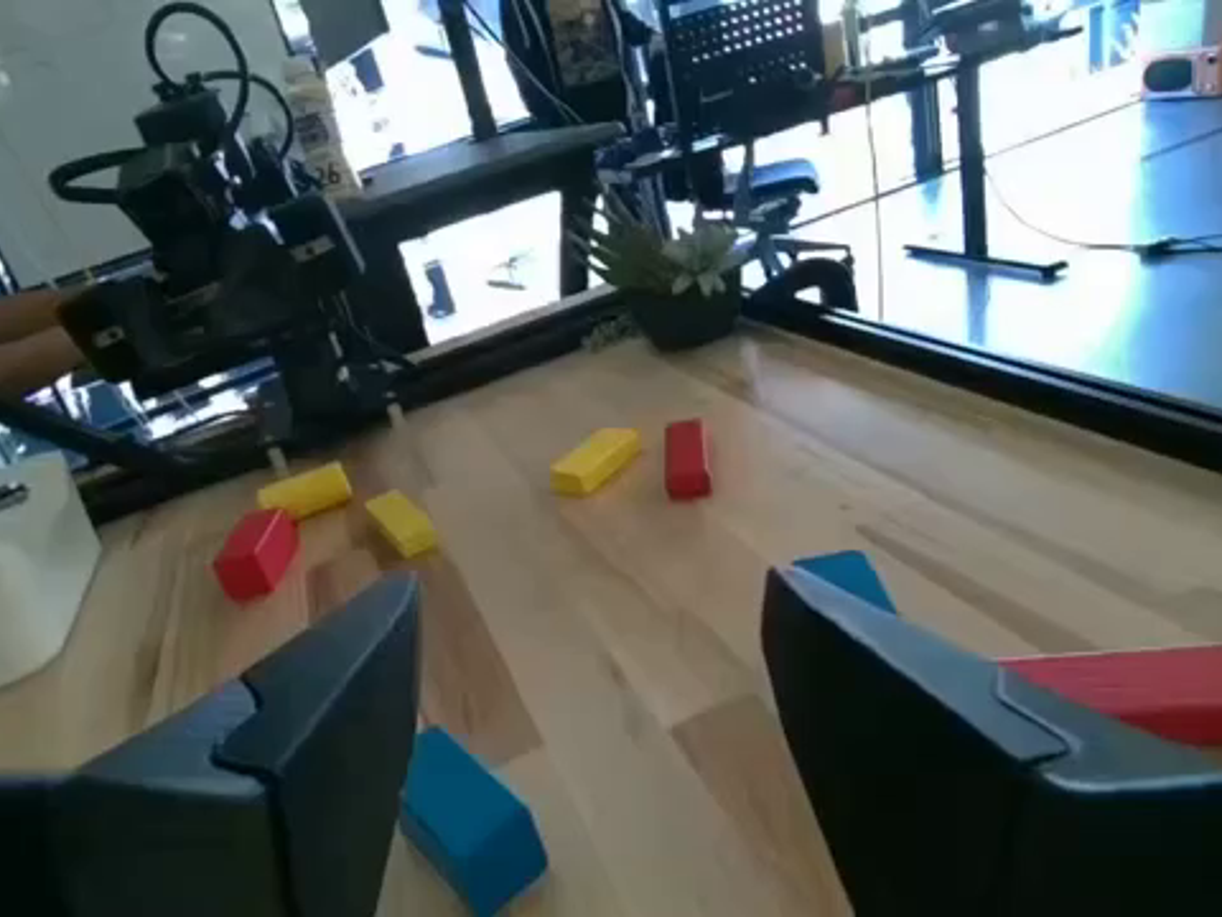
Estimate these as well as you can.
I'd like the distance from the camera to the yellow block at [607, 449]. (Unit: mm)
Roughly 531 mm.

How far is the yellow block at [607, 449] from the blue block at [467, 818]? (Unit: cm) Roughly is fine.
Roughly 30 cm.

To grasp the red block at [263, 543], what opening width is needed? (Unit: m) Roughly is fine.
Roughly 0.04 m.

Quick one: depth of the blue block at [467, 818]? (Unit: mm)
Roughly 268 mm.

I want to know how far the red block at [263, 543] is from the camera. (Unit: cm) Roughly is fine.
Roughly 51 cm.

